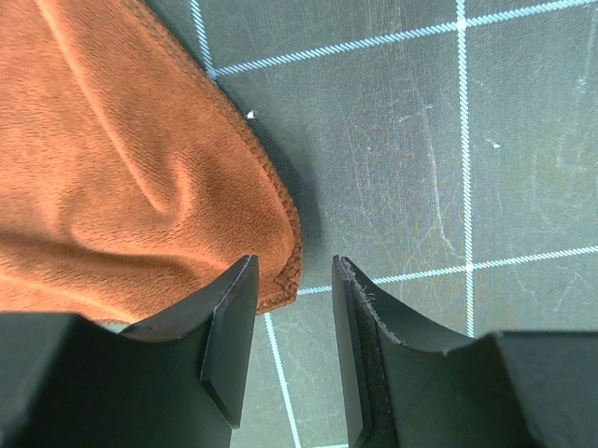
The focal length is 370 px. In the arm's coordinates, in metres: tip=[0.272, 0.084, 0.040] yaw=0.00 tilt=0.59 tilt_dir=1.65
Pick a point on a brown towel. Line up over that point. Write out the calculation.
Brown towel: pixel (140, 184)
Spot straight below the gripper: (296, 249)
Offset right in the picture ~ -0.069 m
Offset up in the picture ~ 0.031 m
Picture right, in the arm's axes = (cos(yaw), sin(yaw)) = (cos(0.00), sin(0.00)) = (1.000, 0.000)
Picture up, in the arm's axes = (-sin(yaw), cos(yaw)) = (0.000, 1.000)
Move = offset right * picture right + offset up * picture up = -0.069 * (1.000, 0.000) + 0.031 * (0.000, 1.000) = (-0.069, 0.031) m
New position = tip + move = (0.272, 0.084) + (-0.069, 0.031) = (0.203, 0.115) m
Length of the move = sqrt((-0.069)**2 + 0.031**2) = 0.076 m
Lined up before the move (within 0.02 m)? 0.076 >= 0.02, so no
